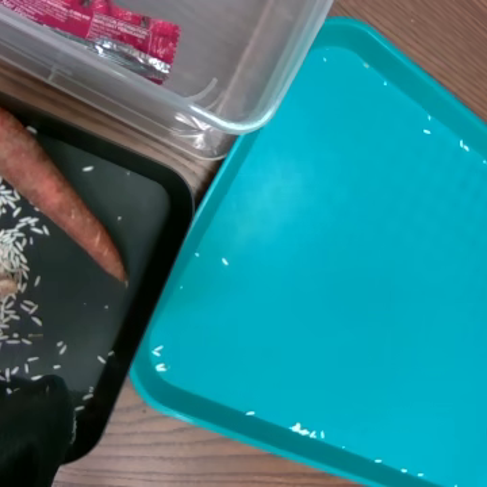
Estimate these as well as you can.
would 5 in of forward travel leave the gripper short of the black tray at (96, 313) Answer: yes
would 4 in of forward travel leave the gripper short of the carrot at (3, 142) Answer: yes
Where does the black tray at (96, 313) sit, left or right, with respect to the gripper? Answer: left
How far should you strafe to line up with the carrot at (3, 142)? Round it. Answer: left by 15 cm
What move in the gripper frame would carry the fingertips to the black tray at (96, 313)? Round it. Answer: left by 12 cm, down by 9 cm, forward by 16 cm
